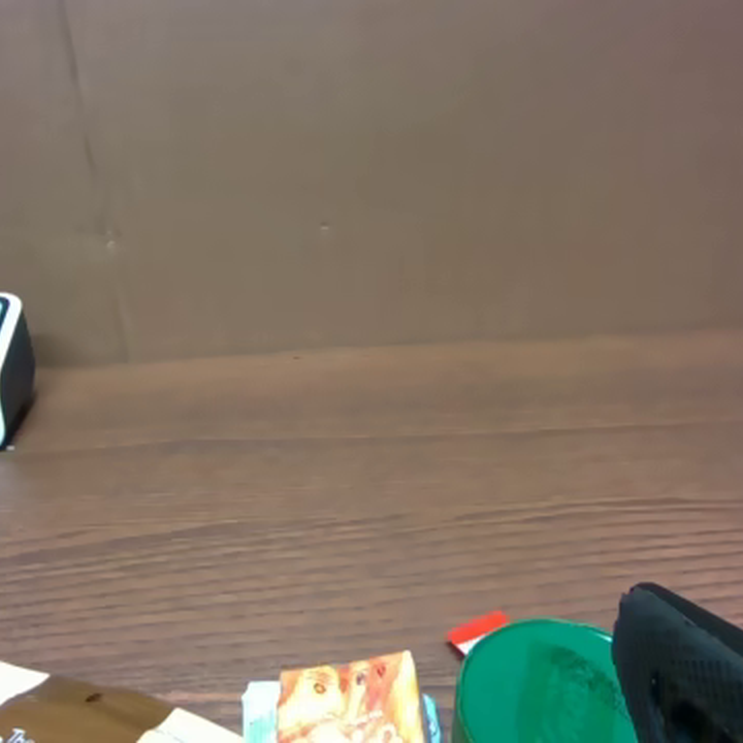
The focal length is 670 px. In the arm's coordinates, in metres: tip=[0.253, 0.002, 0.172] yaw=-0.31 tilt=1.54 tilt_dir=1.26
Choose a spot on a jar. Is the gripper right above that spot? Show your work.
Jar: pixel (537, 682)
Where the gripper would land: below the picture
Gap right in the picture ≈ 0.064 m
Gap up in the picture ≈ 0.066 m
Picture right, in the arm's axes = (cos(yaw), sin(yaw)) = (cos(-0.31), sin(-0.31)) = (0.952, -0.305)
Picture up, in the arm's axes = (-sin(yaw), cos(yaw)) = (0.305, 0.952)
Move = gap right × picture right + gap up × picture up = 0.064 × (0.952, -0.305) + 0.066 × (0.305, 0.952) = (0.081, 0.043) m
New position = tip + move = (0.253, 0.002) + (0.081, 0.043) = (0.334, 0.045) m
Length of the move = √(0.081² + 0.043²) = 0.092 m
Lined up (within 0.02 m)? 0.092 ≥ 0.02, so no
